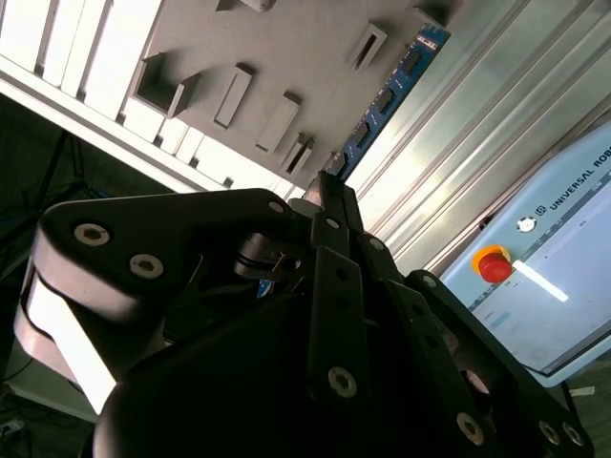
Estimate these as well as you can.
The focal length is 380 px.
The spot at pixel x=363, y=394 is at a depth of 2.6 inches.
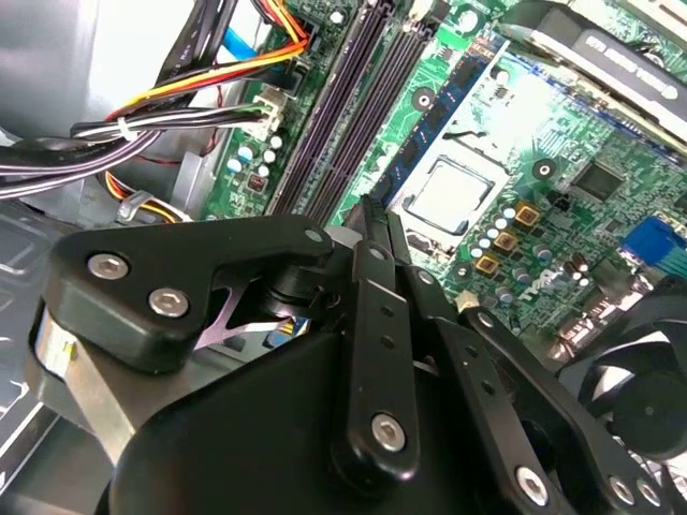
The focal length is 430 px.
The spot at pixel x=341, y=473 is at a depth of 2.4 inches.
